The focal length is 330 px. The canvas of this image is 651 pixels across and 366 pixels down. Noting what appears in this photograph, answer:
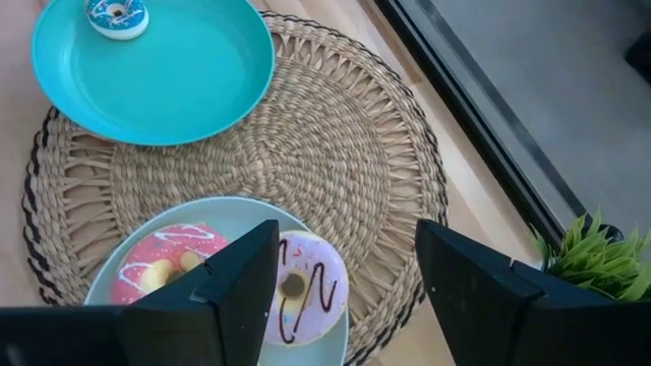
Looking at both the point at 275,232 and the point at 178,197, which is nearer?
the point at 275,232

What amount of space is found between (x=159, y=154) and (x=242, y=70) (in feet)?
0.38

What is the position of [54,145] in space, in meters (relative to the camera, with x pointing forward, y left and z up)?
(0.271, 0.223, 0.029)

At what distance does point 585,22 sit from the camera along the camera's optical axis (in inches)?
86.77

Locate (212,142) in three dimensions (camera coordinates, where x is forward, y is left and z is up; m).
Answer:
(0.303, 0.102, 0.035)

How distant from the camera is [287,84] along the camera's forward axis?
0.34 meters

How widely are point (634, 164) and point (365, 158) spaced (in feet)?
7.73

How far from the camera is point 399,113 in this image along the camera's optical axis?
14.35 inches

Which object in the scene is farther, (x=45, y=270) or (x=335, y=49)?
(x=335, y=49)

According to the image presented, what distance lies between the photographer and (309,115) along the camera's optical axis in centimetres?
33.8

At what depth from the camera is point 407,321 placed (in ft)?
0.95

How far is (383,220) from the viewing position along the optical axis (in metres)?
0.32

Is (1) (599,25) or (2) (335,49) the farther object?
(1) (599,25)

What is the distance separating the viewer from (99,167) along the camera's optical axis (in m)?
0.28

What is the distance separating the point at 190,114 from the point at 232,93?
0.04 meters

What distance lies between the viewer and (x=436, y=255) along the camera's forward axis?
94 millimetres

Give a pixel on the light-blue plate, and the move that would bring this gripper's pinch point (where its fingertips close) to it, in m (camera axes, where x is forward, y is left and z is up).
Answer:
[106, 280], offset (0.118, 0.161, -0.050)

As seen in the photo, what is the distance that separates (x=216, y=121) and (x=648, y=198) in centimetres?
246.1
